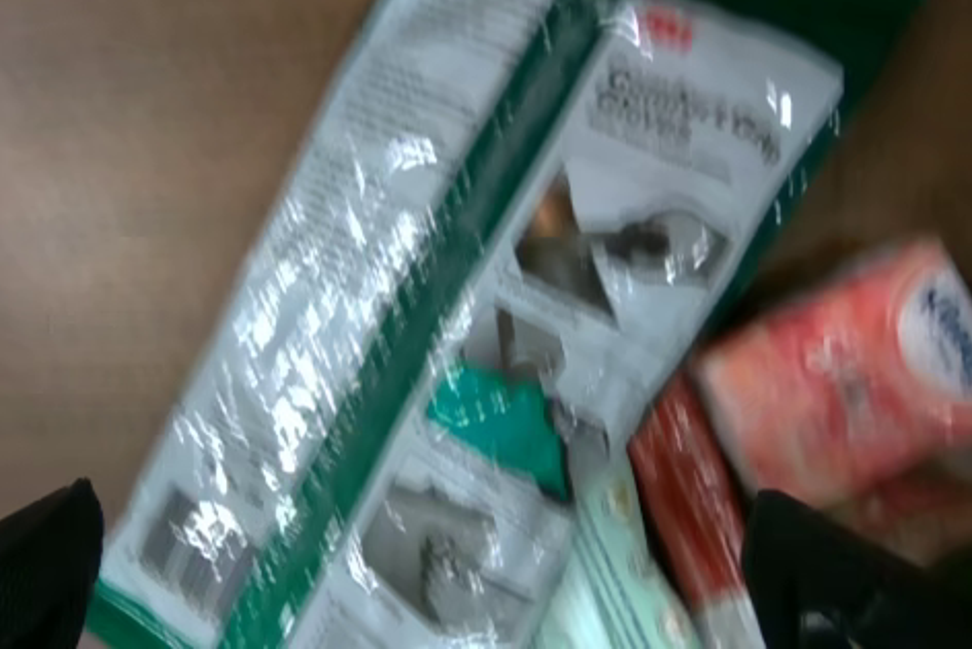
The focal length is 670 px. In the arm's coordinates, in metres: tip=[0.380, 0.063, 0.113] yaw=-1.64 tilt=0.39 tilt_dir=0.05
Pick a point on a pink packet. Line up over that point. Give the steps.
Pink packet: at (859, 371)
Spot straight below the gripper: (438, 390)
Offset right in the image ≈ 0.117 m
Offset up in the image ≈ 0.006 m
Image right, in the arm's axes = (cos(yaw), sin(yaw)) = (cos(-1.64), sin(-1.64)) = (-0.069, -0.998)
Image up, in the arm's axes = (-sin(yaw), cos(yaw)) = (0.998, -0.069)
Move = offset right · image right + offset up · image up = 0.117 · (-0.069, -0.998) + 0.006 · (0.998, -0.069) = (-0.002, -0.117) m
Goal = tip + move = (0.380, 0.063) + (-0.002, -0.117) = (0.378, -0.054) m
Distance to move = √((-0.002)² + (-0.117)²) = 0.117 m
Already lined up (within 0.02 m)? 0.117 ≥ 0.02, so no
